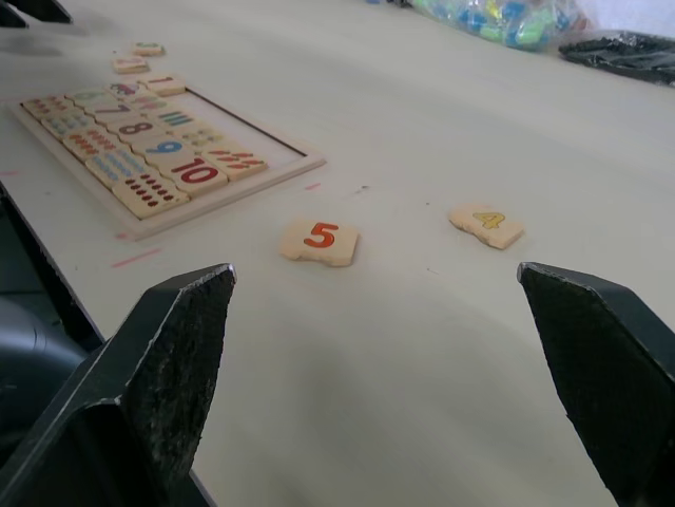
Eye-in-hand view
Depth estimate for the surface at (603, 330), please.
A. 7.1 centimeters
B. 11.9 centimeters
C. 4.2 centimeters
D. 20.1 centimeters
A
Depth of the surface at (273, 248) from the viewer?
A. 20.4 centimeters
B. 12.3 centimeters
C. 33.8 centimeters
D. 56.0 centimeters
A
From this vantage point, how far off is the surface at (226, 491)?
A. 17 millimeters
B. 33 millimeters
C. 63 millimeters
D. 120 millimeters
D
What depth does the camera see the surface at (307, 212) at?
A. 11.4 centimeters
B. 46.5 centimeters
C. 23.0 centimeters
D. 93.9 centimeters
C
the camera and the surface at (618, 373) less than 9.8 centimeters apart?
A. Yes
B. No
A
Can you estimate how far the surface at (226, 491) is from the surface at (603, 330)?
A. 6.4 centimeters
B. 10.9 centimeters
B
